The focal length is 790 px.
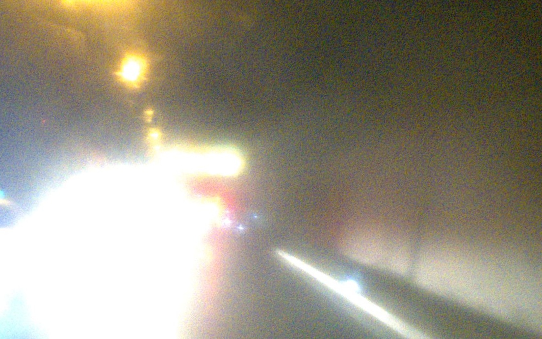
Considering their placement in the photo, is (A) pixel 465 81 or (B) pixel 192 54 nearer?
(A) pixel 465 81

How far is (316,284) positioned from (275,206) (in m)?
63.0

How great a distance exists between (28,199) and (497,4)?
21.9 feet

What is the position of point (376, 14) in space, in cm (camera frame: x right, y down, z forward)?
(188, -264, 1438)

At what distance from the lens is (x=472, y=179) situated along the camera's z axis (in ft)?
36.8

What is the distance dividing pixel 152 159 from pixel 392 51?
63192 mm

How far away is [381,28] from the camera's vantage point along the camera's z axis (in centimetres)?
1456

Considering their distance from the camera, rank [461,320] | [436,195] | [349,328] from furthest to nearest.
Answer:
1. [436,195]
2. [461,320]
3. [349,328]

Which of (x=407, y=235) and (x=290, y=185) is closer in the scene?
(x=407, y=235)

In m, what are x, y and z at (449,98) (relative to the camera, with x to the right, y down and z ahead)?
(2.72, -1.03, 12.27)

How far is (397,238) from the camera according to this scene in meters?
14.6

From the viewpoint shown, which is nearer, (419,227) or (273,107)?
(419,227)

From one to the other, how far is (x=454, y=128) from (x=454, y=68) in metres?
0.86

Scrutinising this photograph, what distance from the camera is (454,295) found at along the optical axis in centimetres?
1111

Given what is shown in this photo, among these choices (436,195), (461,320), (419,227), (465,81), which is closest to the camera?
(461,320)

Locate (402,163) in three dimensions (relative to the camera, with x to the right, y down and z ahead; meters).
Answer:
(2.43, -0.10, 14.76)

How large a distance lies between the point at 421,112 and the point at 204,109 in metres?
63.7

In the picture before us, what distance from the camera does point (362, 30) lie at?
15608 mm

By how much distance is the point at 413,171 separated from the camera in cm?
1429

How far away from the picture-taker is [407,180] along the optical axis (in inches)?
583

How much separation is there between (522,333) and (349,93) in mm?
10859

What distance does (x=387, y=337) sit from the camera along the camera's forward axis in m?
8.98

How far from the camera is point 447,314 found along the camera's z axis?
31.9 ft
